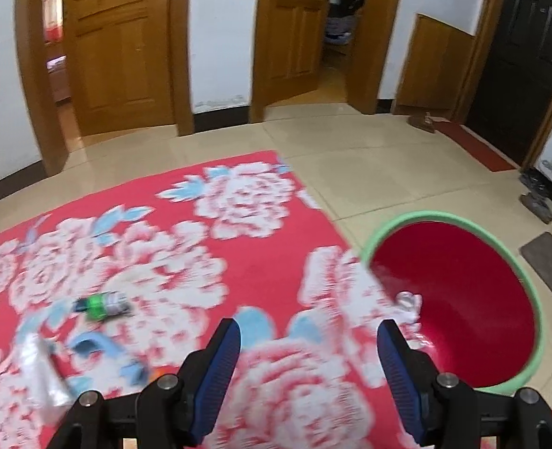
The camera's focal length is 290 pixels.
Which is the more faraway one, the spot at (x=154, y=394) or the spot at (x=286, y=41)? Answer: the spot at (x=286, y=41)
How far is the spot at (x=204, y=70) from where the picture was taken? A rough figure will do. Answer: approximately 1.4 m
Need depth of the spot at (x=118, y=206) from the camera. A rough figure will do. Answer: approximately 0.3 m
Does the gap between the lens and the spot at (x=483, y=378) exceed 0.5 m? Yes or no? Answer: no
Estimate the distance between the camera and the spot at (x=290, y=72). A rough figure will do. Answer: approximately 2.0 m
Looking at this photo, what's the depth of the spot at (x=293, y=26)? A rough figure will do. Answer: approximately 1.8 m
